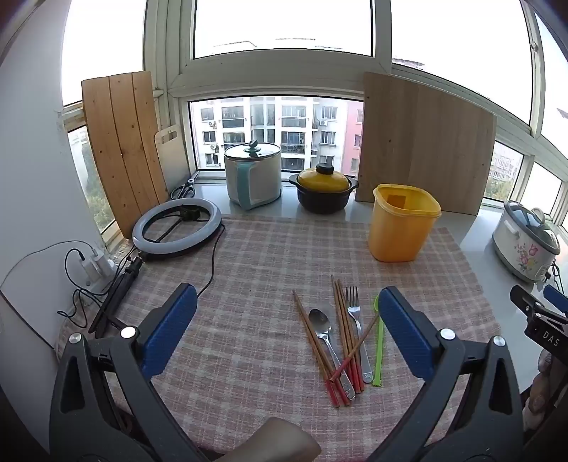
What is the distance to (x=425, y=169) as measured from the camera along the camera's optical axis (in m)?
0.59

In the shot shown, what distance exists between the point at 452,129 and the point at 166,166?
3.172 feet

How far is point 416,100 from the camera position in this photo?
498 mm

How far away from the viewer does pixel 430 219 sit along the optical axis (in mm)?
363

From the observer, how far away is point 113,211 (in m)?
0.43

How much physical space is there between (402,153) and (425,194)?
0.22m

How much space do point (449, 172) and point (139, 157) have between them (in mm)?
987

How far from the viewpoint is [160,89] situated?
553 millimetres

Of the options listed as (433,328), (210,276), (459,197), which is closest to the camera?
(433,328)

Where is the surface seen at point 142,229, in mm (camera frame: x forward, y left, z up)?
(500, 386, -13)

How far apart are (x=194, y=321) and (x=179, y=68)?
0.76m

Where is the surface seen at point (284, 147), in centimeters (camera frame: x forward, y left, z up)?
(75.1, 0.3, 27.5)

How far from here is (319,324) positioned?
0.33 m

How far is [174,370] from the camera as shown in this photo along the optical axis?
248mm

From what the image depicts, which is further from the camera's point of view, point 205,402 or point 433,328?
point 205,402

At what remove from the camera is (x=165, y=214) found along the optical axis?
591mm

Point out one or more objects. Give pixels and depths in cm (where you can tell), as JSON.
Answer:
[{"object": "metal fork", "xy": [353, 309], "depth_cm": 35.4}, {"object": "yellow plastic container", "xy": [401, 222], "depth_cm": 37.5}, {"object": "ring light", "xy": [178, 231]}, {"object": "lidded pot", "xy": [254, 178], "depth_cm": 56.9}, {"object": "green plastic utensil", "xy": [379, 352], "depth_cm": 27.9}, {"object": "yellow-lidded casserole", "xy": [323, 188], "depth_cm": 56.6}]

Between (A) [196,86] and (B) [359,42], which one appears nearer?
(B) [359,42]
